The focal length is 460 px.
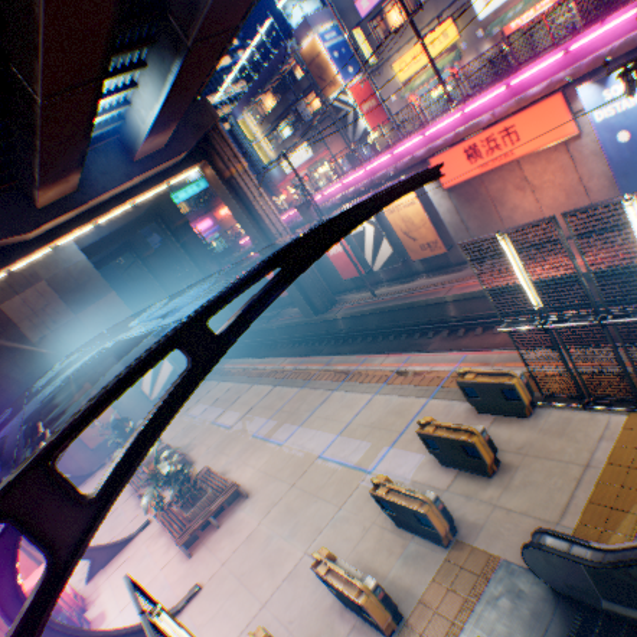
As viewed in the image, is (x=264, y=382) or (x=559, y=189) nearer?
(x=559, y=189)

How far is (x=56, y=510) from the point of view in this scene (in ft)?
20.8

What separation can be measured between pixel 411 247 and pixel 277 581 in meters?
17.6

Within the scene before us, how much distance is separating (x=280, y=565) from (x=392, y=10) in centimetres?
3280

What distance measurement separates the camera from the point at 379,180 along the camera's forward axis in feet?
78.8

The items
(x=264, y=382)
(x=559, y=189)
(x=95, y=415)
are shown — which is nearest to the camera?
(x=95, y=415)

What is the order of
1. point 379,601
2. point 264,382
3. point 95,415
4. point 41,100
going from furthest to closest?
point 264,382 > point 41,100 > point 379,601 > point 95,415

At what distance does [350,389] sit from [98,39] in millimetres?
14247

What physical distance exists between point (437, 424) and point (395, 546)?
3.00 metres

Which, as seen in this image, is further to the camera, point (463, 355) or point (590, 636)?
point (463, 355)

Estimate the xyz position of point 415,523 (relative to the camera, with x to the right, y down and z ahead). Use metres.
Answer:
(2.21, 4.59, 10.10)

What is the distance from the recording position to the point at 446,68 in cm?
2855

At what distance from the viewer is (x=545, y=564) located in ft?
23.7

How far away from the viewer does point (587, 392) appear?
10491mm

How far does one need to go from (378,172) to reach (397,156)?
1758 mm

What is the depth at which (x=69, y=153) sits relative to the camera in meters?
19.6

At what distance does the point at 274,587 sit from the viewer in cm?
1207

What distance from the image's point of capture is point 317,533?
12785mm

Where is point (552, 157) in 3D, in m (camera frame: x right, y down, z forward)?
(9.12, -6.21, 17.07)

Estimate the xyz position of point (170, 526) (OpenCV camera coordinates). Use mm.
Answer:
(-5215, 7521, 17193)

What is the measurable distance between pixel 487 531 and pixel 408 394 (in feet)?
23.1

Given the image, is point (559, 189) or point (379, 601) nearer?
point (379, 601)

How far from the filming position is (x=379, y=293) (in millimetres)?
28785
